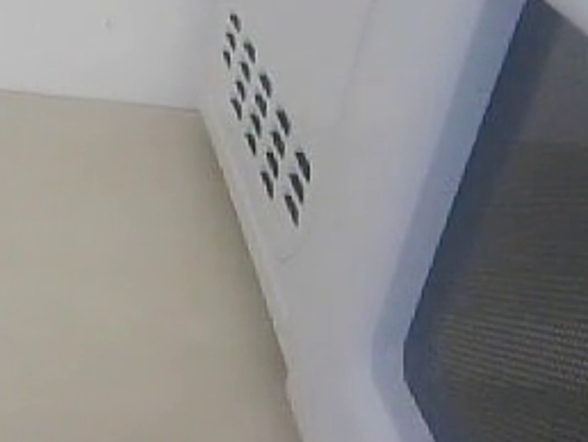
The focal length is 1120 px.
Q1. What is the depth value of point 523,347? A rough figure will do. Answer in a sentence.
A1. The estimated depth of point 523,347 from the camera is 30cm.

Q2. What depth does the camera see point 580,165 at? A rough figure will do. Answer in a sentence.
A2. The picture puts point 580,165 at a depth of 28cm.

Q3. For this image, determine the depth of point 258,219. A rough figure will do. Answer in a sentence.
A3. As far as I can tell, point 258,219 is 52cm from the camera.

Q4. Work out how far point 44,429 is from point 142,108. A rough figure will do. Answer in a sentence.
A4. In the real scene, point 44,429 and point 142,108 are separated by 31cm, point to point.

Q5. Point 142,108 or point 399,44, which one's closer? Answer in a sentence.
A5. Out of point 399,44 and point 142,108, closest to the camera is point 399,44.

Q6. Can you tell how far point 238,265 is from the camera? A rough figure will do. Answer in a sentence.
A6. The camera is separated from point 238,265 by 55cm.

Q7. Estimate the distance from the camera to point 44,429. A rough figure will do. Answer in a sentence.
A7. Point 44,429 appears at a camera distance of 41cm.

